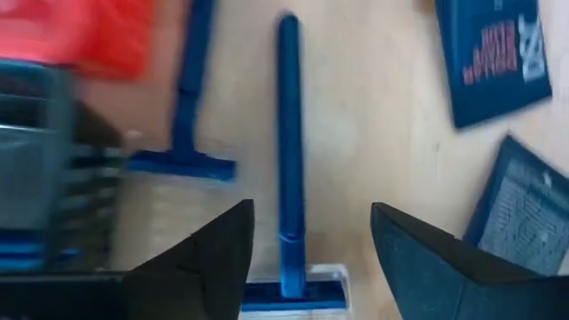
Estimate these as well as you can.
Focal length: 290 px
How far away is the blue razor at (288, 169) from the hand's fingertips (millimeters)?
19 mm
